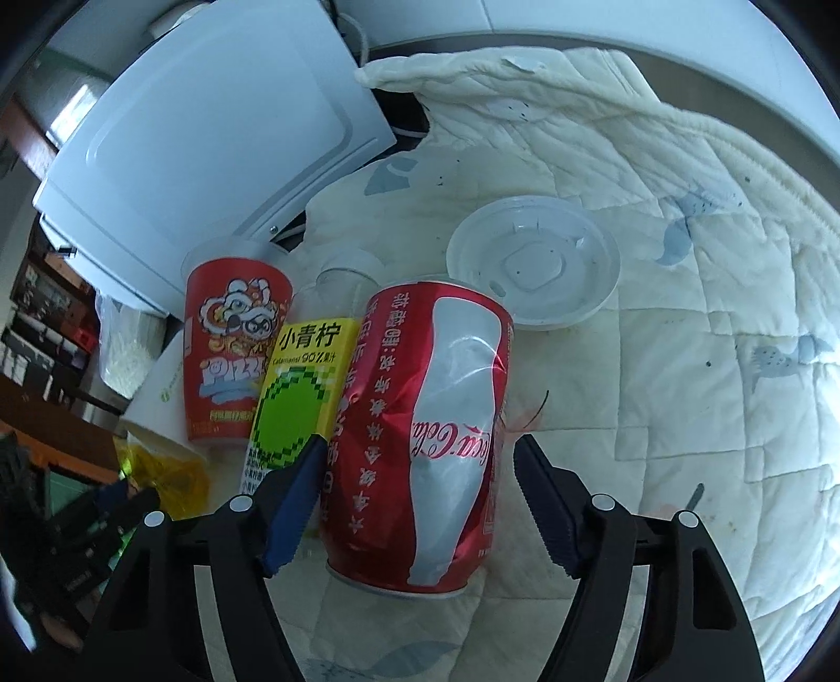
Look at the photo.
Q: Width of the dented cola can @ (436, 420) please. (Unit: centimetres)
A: 5.4 centimetres
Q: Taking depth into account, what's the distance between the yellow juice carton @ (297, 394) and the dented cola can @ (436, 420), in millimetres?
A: 73 millimetres
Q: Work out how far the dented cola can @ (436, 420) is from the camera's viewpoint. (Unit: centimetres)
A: 9.6 centimetres
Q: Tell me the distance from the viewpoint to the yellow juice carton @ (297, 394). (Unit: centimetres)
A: 13.8 centimetres
